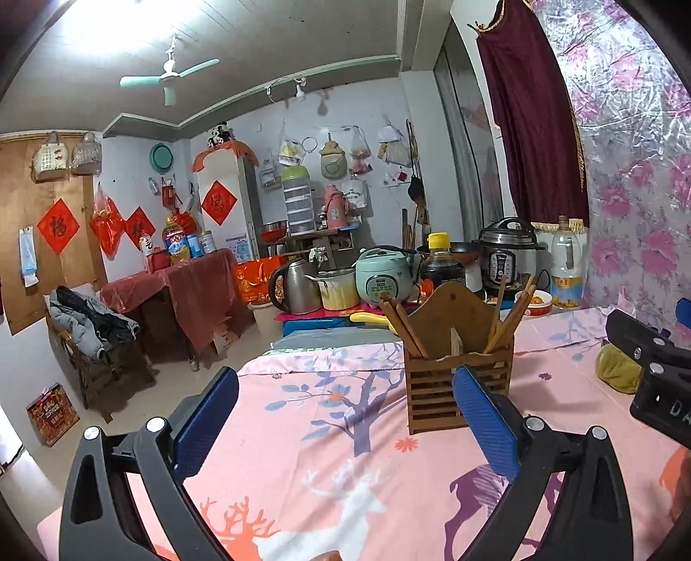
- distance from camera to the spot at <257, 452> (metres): 0.32
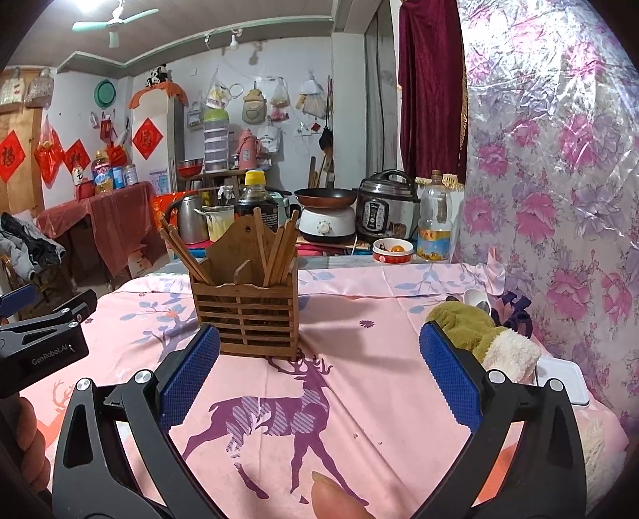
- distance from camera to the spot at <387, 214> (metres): 0.89
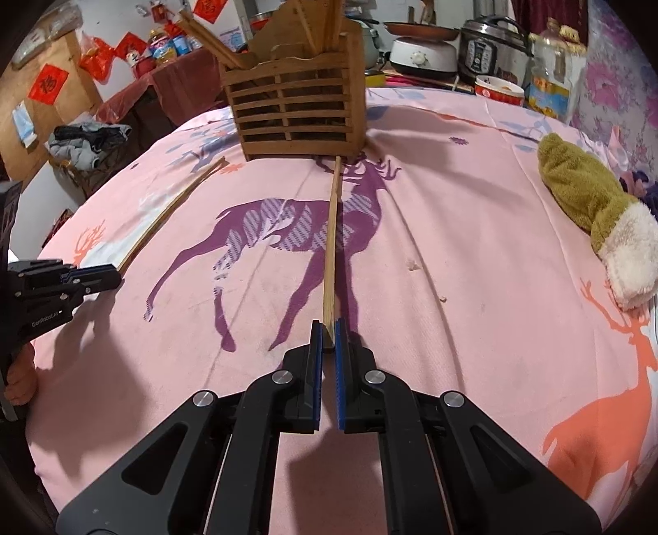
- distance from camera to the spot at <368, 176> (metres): 0.22
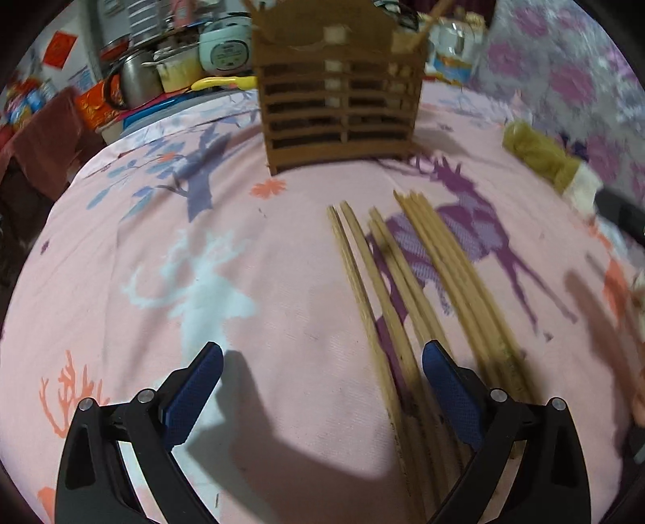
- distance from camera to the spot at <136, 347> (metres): 0.11
